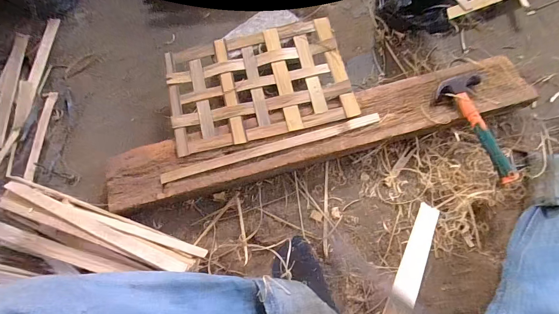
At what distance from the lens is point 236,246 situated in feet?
1.81

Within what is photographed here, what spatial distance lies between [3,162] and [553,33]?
1203 mm

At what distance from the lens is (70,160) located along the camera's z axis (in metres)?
0.62

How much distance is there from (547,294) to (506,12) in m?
0.62

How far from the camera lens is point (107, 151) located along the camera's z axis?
2.071 ft

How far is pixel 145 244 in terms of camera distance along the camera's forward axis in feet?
1.60

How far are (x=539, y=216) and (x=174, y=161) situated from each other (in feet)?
2.06

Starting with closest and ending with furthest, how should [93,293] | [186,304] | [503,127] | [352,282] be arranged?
1. [93,293]
2. [186,304]
3. [352,282]
4. [503,127]

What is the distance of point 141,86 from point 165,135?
12.2 cm

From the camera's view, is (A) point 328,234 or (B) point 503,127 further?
(B) point 503,127

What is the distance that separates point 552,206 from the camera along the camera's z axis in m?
0.49

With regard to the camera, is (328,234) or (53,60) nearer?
(328,234)

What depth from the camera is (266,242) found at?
21.71 inches

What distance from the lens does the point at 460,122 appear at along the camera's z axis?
60.0 cm

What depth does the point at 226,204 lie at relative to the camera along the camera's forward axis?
576 mm

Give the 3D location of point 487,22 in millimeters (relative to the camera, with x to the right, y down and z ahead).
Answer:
(478, -308, 692)

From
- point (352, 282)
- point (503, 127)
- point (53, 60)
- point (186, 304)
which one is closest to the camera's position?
point (186, 304)

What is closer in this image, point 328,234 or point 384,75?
point 328,234

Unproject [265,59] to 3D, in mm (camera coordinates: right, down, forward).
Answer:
(-27, -195, 605)

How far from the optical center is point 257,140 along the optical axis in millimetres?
569

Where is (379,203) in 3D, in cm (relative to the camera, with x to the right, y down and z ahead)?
(18.8, 8.8, 56.9)

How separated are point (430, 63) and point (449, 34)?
0.312 feet

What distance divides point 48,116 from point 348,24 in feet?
2.27
